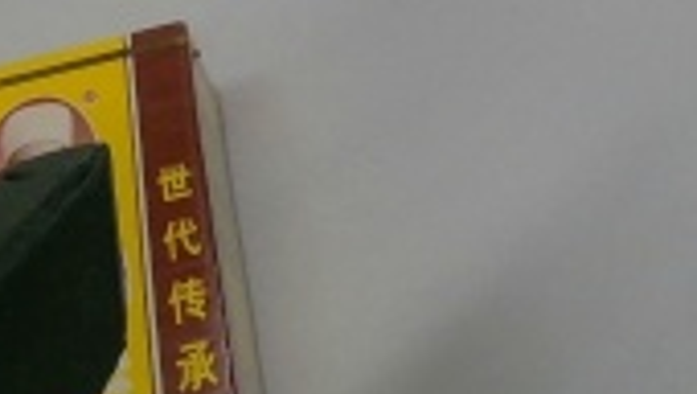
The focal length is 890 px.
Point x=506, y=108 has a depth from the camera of 17.6 cm.
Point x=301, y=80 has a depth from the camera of 18.7 cm.
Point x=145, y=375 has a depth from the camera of 13.6 cm.
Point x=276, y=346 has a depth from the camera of 16.0 cm.
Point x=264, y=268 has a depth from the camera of 16.8 cm.
